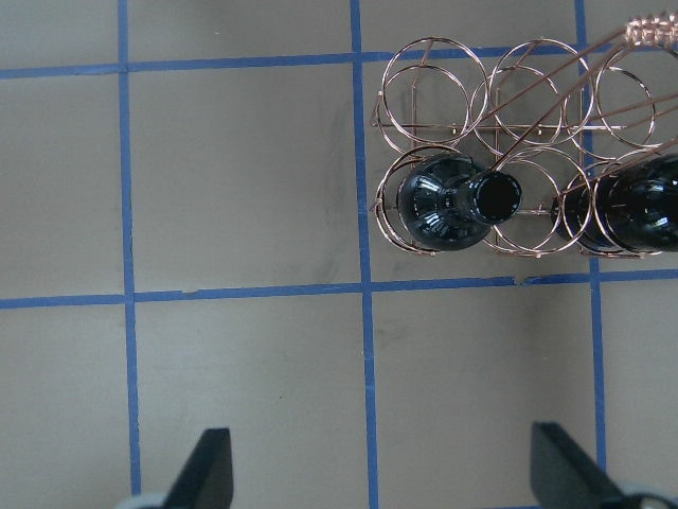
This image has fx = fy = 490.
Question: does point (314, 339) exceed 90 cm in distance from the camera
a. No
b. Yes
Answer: a. No

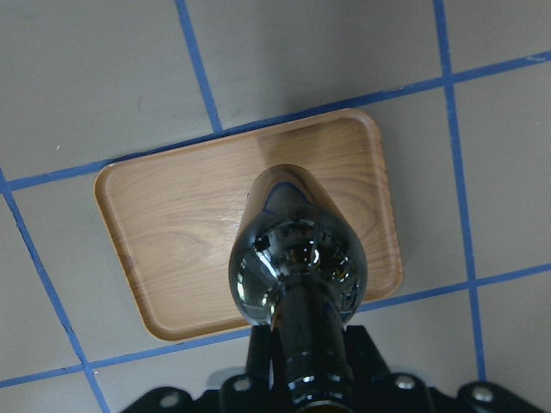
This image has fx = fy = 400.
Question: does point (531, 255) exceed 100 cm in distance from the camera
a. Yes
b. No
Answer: b. No

